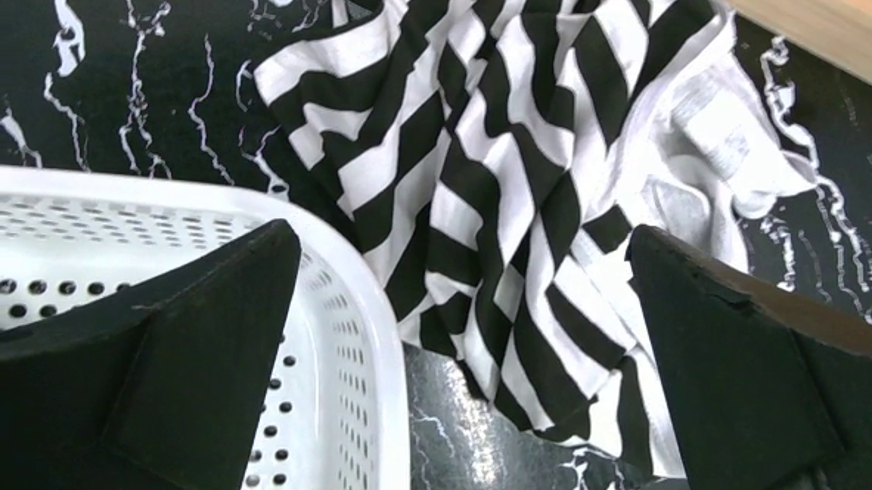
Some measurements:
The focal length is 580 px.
the striped cloth seen at 490,135 horizontal offset from tool tip (m)	right 0.01
the white perforated basket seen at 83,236 L/R of the fingertips	left
fingertip plane to the striped cloth seen at 490,135 (m)	0.10
the white perforated basket approach depth from the fingertips (m)	0.05
